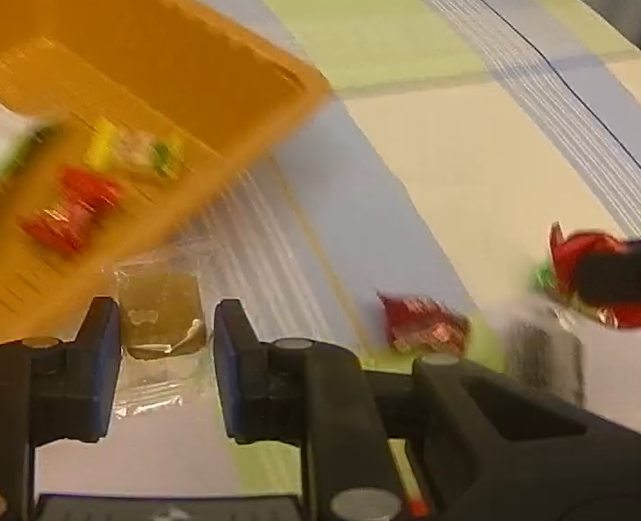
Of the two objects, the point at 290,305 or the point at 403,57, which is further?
the point at 403,57

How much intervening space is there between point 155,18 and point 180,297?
9.85 inches

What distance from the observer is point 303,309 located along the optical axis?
322 mm

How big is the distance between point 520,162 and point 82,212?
0.290 metres

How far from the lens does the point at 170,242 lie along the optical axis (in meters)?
0.324

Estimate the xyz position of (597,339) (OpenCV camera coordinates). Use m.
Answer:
(0.159, 0.049, 0.360)

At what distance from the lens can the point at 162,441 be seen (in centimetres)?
26.1

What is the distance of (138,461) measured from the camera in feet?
0.828

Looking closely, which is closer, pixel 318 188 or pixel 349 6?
pixel 318 188

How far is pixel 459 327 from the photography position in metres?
0.325

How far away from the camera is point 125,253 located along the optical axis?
0.233m

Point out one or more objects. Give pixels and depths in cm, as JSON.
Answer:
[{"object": "red candy", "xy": [421, 322], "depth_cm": 31.8}, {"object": "dark packet", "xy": [543, 347], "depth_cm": 32.0}, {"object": "brown candy", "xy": [160, 332], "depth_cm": 14.4}]

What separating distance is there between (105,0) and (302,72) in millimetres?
130

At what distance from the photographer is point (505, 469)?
7.3cm

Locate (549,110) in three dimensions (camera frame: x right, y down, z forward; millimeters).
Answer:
(181, -108, 494)

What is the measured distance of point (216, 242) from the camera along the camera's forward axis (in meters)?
0.332

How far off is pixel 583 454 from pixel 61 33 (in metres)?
0.395
